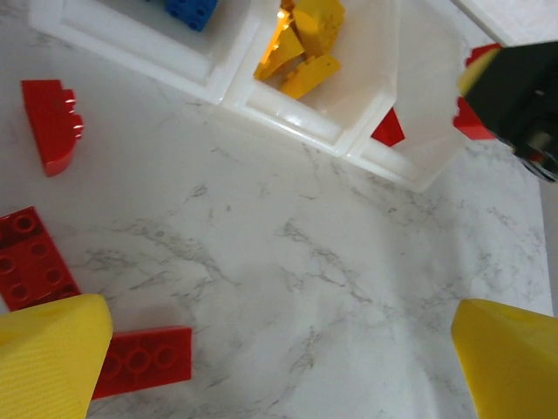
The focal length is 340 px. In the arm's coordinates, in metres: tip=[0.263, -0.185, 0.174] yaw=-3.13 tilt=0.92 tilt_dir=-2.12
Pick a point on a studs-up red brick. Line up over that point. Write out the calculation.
Studs-up red brick: at (57, 126)
Spot straight below the gripper: (140, 295)
Offset right in the image ≈ -0.062 m
Offset up in the image ≈ 0.093 m
Image right, in the arm's axes = (cos(yaw), sin(yaw)) = (cos(-3.13), sin(-3.13)) = (-1.000, -0.012)
Image up, in the arm's axes = (-sin(yaw), cos(yaw)) = (0.012, -1.000)
Move = offset right × image right + offset up × image up = -0.062 × (-1.000, -0.012) + 0.093 × (0.012, -1.000) = (0.063, -0.092) m
New position = tip + move = (0.263, -0.185) + (0.063, -0.092) = (0.326, -0.277) m
Length of the move = √(0.063² + (-0.092)²) = 0.112 m
Lined up already (within 0.02 m)? 0.112 ≥ 0.02, so no
